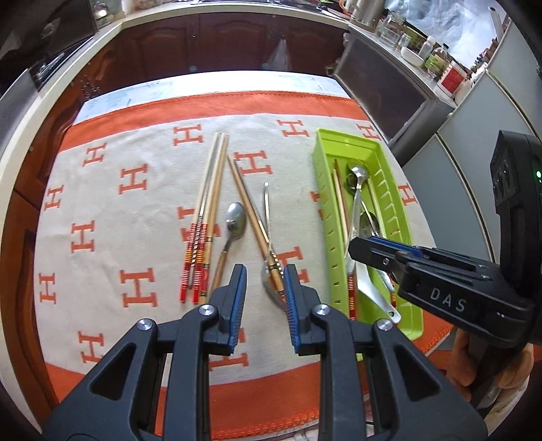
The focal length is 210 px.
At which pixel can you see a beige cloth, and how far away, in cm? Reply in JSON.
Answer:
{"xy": [142, 210], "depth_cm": 23.3}

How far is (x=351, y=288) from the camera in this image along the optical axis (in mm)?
217

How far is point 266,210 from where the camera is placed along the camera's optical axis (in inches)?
10.24

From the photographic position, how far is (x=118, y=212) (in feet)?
0.740

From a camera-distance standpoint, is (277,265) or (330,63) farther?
(330,63)

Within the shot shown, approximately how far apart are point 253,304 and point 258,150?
0.693 feet

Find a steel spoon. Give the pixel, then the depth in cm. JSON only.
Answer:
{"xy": [269, 243], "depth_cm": 23.9}

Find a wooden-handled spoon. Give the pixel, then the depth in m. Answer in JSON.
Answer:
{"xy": [229, 237], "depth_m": 0.236}

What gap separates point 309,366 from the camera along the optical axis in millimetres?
185

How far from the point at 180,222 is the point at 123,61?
0.949m

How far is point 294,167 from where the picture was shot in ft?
0.977

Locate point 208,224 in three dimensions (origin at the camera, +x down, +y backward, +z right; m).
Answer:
(0.014, -0.237, -0.066)

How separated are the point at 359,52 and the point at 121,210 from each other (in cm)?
111.0

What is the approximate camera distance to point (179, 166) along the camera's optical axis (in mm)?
269

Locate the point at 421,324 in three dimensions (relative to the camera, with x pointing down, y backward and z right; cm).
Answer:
(13.9, -17.7, 19.5)

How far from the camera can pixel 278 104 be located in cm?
35.9

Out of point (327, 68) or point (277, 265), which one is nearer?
point (277, 265)

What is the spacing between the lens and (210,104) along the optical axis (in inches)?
13.14

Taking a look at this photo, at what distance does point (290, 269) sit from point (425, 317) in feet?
0.967

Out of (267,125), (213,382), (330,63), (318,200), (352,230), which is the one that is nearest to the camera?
(213,382)
